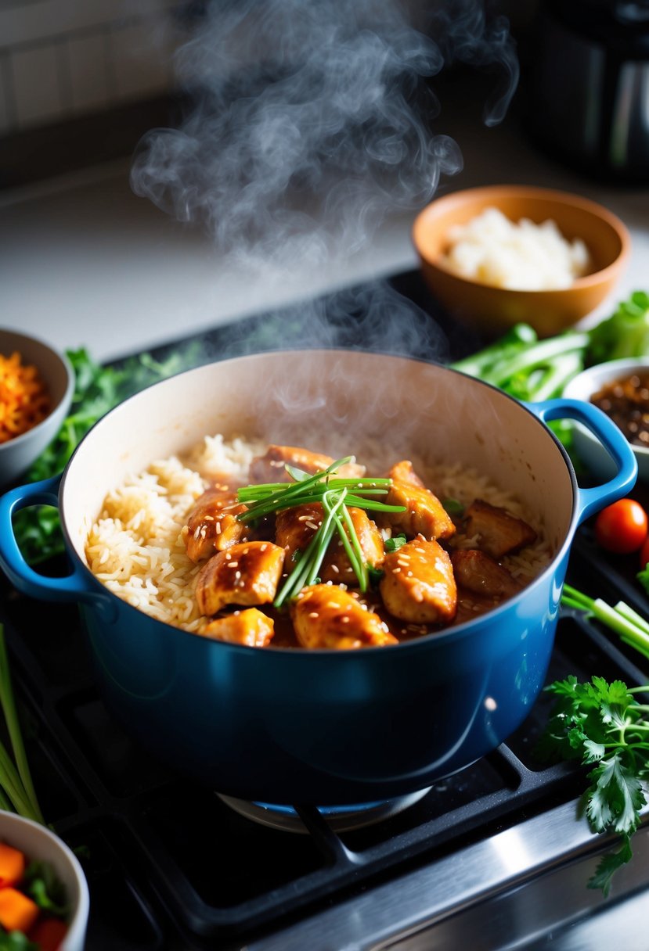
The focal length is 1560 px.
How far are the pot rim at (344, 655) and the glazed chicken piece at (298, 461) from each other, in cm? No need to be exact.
19 centimeters.

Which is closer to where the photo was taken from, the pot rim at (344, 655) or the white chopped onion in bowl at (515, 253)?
The pot rim.

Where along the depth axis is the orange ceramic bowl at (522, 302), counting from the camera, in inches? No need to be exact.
41 inches.

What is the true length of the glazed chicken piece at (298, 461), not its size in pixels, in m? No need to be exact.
0.06 meters.

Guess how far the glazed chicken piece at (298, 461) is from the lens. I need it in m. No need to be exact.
0.81 meters.

